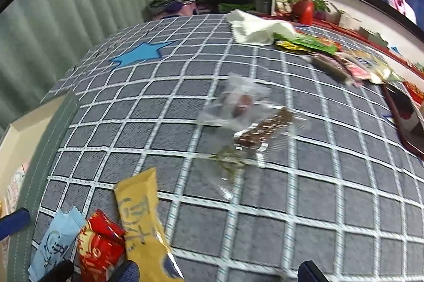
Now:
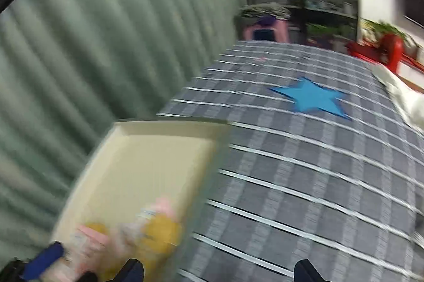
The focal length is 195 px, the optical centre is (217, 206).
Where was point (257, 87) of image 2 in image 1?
[101, 62]
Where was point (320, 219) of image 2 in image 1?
[98, 134]
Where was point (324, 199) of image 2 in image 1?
[103, 119]
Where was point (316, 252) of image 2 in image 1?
[86, 158]
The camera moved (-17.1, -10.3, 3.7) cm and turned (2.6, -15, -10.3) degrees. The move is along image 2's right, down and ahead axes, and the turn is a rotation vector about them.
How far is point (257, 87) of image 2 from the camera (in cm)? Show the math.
Same point in image 1: (101, 62)
Lens distortion: too large to triangulate
Depth: about 28.0 cm
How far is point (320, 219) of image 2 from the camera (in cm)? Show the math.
Same point in image 1: (98, 134)
Lens distortion: too large to triangulate
Depth: about 17.2 cm
